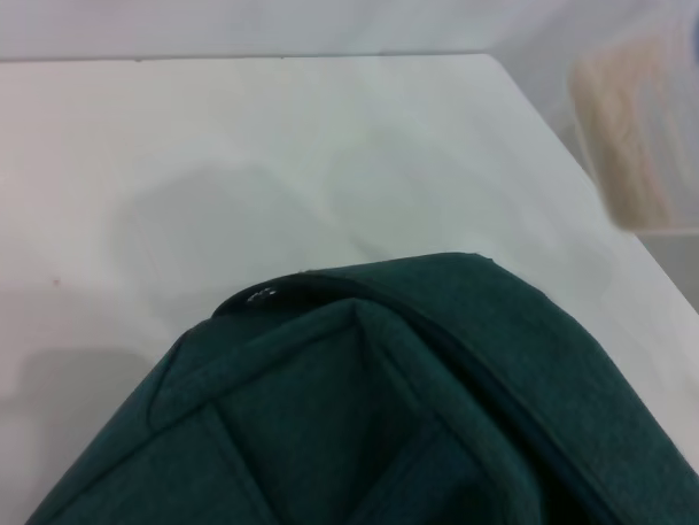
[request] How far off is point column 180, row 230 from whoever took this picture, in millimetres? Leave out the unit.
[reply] 377
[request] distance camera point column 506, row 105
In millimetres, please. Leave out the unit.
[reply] 748
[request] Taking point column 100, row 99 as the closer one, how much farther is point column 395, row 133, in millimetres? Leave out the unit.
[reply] 182
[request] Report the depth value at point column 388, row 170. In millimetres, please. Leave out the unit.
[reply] 537
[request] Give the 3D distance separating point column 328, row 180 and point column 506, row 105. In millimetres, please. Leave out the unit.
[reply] 340
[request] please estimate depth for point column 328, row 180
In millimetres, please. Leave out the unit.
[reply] 483
